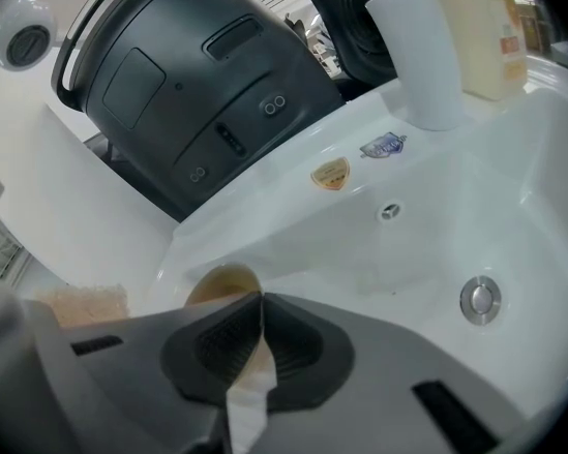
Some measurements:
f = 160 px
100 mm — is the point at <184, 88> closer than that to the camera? Nope
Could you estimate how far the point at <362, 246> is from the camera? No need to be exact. 148 mm
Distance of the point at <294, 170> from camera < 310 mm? Yep
